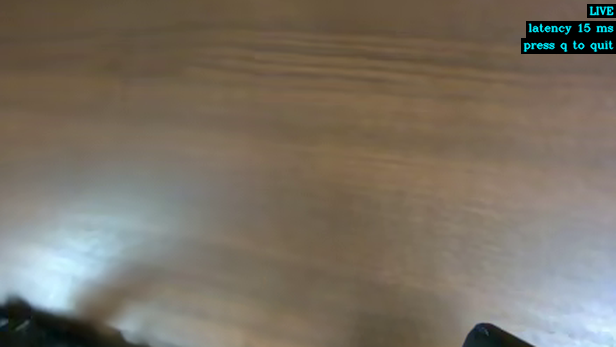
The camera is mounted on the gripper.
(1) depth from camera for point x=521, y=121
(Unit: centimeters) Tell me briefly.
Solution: Maybe 38 cm.
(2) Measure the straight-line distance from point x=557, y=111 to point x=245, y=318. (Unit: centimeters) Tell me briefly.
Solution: ~34 cm
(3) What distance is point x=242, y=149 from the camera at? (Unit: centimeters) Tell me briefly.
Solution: 44 cm, roughly.
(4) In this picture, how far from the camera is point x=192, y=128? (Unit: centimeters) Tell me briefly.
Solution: 46 cm, roughly.
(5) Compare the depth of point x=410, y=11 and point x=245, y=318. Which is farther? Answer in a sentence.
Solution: My answer is point x=245, y=318.
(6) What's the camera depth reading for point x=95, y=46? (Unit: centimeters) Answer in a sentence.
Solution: I'd estimate 48 cm.
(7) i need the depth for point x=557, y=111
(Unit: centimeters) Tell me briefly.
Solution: 37 cm or so.
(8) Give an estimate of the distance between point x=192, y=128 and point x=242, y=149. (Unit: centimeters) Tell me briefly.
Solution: Around 6 cm.
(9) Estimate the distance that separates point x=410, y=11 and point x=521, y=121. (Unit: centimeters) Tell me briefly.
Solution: Estimated: 12 cm.
